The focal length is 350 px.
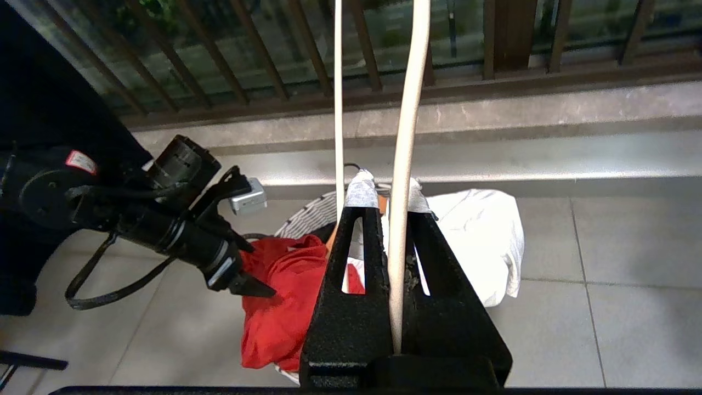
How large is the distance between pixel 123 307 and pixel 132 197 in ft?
3.500

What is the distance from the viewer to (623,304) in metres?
0.760

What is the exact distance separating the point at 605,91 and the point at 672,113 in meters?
0.113

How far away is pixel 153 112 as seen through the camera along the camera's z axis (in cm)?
112.3

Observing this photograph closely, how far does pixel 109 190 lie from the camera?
1.013 feet

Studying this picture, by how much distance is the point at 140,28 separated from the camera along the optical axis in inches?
35.23

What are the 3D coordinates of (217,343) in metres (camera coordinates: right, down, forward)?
(-0.379, 0.406, 0.985)

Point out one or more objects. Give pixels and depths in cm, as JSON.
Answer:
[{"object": "basket", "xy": [306, 211], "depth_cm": 72.0}]

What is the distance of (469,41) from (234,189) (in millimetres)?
618

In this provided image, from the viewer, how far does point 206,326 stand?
102.9 centimetres

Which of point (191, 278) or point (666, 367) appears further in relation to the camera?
point (191, 278)

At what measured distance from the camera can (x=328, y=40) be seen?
80.7cm

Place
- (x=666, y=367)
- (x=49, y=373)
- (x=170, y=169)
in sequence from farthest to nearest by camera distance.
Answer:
(x=49, y=373), (x=666, y=367), (x=170, y=169)

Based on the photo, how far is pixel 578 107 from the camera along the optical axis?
2.335 ft

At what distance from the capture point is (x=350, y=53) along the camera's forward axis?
32.10 inches

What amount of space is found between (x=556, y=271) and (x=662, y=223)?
25.2 cm

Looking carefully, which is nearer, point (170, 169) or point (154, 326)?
point (170, 169)

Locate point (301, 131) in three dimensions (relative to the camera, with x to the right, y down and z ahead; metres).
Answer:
(-0.138, -0.176, 0.955)
